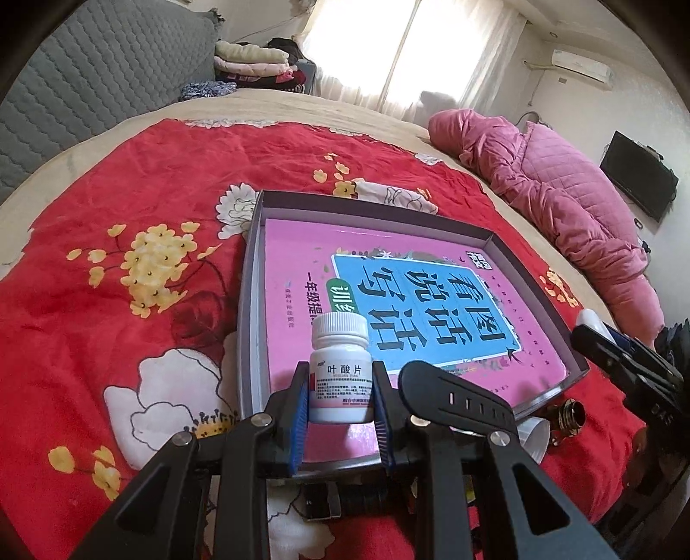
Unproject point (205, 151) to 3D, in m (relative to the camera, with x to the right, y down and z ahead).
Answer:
(-0.207, -0.228, 0.316)

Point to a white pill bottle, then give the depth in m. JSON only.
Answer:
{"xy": [341, 366], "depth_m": 0.100}

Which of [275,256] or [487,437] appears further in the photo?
[275,256]

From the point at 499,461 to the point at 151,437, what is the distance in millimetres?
133

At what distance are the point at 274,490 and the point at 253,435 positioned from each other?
0.05 metres

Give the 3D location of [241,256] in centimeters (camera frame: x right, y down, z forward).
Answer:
(-7.6, -3.4, 18.8)

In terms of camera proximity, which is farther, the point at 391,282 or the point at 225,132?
the point at 225,132

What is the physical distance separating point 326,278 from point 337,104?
1.44 meters

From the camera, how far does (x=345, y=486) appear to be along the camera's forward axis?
0.352ft

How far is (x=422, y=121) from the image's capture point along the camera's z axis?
2.27 meters

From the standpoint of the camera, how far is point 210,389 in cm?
11.8

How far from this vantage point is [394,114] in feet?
7.17

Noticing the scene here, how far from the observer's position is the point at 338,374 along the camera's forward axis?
9.9 cm

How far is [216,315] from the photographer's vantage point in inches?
5.89

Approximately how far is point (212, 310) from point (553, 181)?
1.04 m

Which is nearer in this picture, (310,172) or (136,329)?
(136,329)

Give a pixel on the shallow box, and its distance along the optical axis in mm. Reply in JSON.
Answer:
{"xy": [519, 276], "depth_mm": 272}

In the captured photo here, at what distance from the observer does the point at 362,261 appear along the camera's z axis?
22.9 centimetres

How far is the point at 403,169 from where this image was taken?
485 mm
